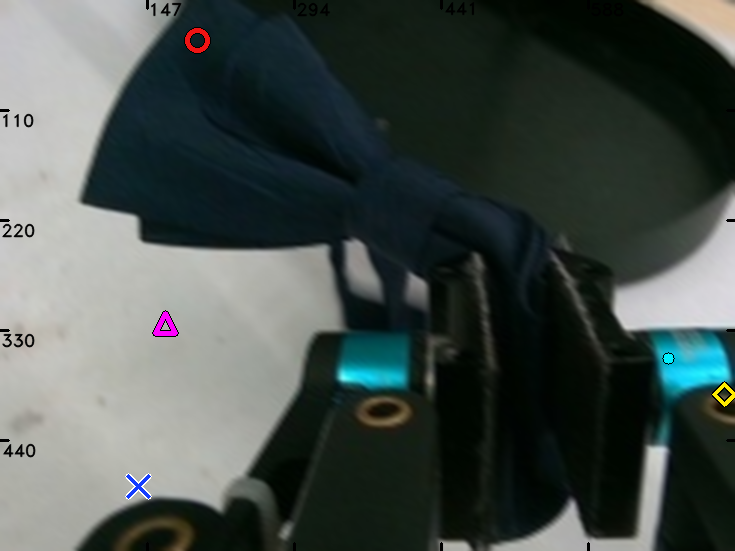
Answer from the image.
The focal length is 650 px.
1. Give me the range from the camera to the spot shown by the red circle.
0.102 m.
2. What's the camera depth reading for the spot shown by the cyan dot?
0.075 m.
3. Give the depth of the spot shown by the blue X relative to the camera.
0.187 m.
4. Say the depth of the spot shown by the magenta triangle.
0.222 m.
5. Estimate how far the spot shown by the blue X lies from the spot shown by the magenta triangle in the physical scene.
0.055 m.
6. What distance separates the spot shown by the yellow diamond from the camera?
0.064 m.
